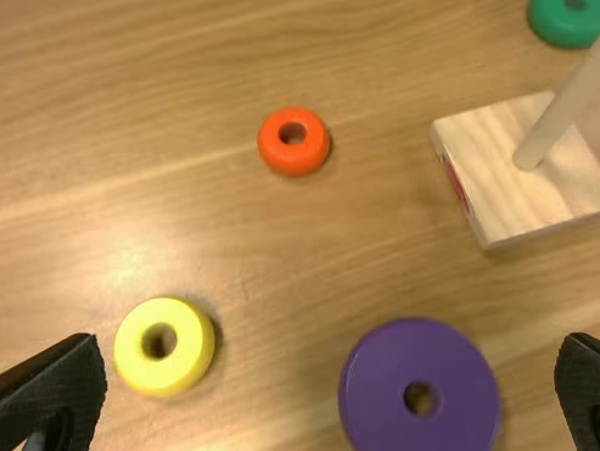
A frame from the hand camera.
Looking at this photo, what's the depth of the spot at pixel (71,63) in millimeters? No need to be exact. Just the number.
336

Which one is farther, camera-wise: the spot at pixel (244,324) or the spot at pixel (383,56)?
spot at pixel (383,56)

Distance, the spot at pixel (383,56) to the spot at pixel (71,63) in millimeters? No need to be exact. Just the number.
221

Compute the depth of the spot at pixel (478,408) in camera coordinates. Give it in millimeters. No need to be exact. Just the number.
222

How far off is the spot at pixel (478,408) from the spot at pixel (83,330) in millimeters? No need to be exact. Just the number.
206

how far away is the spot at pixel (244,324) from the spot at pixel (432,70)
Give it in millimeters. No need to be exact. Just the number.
212

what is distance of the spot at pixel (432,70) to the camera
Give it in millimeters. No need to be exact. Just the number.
323

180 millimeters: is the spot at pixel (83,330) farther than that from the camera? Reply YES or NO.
YES

